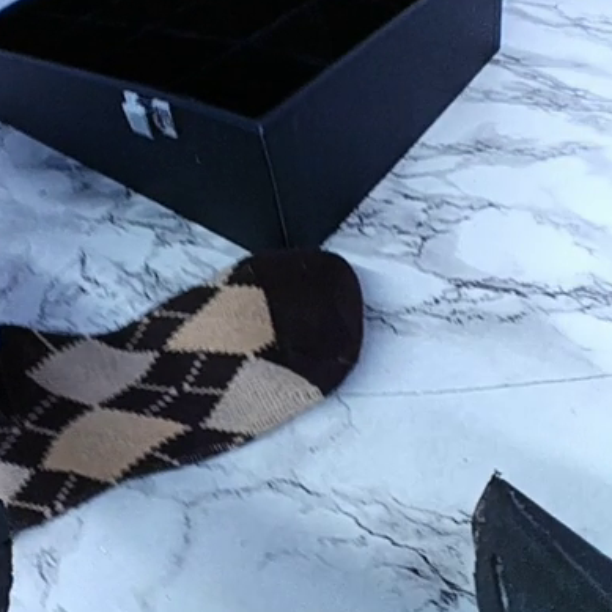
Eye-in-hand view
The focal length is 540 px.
Query: To get my fingers lined up with the argyle sock @ (60,417), which way and how far do I move sideways, in cm? Tell me briefly.
Result: 6.9 cm left, approximately.
